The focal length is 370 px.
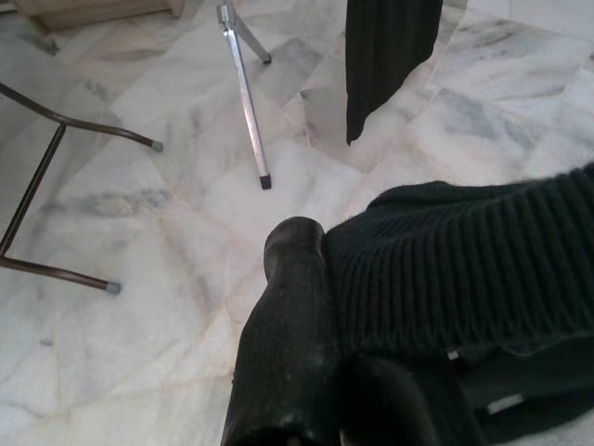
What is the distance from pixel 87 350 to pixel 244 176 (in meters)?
0.507

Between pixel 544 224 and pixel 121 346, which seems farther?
pixel 121 346

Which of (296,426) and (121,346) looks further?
(121,346)

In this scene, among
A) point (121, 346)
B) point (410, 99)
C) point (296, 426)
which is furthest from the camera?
point (410, 99)

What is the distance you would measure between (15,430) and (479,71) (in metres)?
1.297

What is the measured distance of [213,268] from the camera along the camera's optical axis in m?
0.805

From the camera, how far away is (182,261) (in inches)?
32.52

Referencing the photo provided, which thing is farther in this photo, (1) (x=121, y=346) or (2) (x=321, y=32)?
(2) (x=321, y=32)

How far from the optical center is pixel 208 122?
991 millimetres

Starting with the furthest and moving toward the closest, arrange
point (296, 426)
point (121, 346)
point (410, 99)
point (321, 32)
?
1. point (321, 32)
2. point (410, 99)
3. point (121, 346)
4. point (296, 426)

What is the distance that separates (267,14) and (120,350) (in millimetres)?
1061

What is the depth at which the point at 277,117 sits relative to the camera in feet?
3.132

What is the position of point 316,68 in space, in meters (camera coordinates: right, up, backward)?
(0.058, 0.432, -1.018)

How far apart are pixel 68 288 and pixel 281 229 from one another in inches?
37.08

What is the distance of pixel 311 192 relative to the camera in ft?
2.755

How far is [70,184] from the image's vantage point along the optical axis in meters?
0.990

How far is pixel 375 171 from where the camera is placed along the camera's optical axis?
0.839 m

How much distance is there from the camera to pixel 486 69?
92.3cm

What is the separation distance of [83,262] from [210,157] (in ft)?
1.278

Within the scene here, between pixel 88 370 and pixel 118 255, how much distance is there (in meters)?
0.252

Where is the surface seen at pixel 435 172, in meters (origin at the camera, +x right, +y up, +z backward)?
(0.307, 0.117, -0.814)

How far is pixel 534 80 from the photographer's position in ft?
2.901

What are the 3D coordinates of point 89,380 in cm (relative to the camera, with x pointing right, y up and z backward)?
(-41.9, -31.4, -75.2)
